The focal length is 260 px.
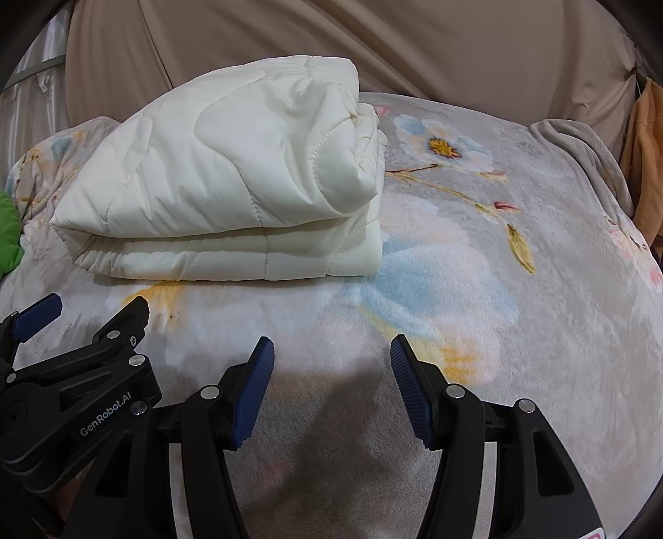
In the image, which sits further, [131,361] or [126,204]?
[126,204]

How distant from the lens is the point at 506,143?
367 mm

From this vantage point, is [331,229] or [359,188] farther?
[331,229]

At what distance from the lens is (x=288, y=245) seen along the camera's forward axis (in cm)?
13.8

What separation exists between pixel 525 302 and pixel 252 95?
0.241 metres

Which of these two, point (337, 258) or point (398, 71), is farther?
point (398, 71)

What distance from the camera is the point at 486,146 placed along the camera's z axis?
13.72 inches

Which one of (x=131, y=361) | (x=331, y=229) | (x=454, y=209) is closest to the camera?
(x=131, y=361)

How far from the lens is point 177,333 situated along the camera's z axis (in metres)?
0.133

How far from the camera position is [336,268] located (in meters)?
0.148

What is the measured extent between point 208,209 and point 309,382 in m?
0.099

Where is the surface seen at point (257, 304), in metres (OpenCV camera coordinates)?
(-0.046, 0.015, 0.151)

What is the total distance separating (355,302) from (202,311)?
9.6 cm

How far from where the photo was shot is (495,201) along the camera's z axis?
0.251 metres

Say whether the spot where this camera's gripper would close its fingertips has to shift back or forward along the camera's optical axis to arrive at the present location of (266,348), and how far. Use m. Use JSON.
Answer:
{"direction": "back", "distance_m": 0.022}

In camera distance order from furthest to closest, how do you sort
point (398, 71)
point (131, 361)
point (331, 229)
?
point (398, 71) → point (331, 229) → point (131, 361)

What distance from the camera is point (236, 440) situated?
0.203ft

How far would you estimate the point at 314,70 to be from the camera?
0.162m

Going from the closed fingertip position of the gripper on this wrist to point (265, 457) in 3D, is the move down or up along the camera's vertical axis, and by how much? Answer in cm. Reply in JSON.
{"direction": "down", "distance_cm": 4.4}

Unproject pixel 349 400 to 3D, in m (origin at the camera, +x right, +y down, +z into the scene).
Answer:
(0.008, 0.059, 0.114)

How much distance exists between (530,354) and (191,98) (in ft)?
0.943

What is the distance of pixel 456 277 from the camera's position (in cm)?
16.9

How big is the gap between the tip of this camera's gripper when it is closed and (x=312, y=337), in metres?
0.015

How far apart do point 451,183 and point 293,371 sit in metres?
0.274

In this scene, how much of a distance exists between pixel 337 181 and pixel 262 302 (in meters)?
0.087

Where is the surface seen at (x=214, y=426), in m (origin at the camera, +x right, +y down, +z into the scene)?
(-0.036, 0.045, 0.062)

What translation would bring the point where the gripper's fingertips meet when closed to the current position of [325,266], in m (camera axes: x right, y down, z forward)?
(-0.005, -0.043, 0.017)
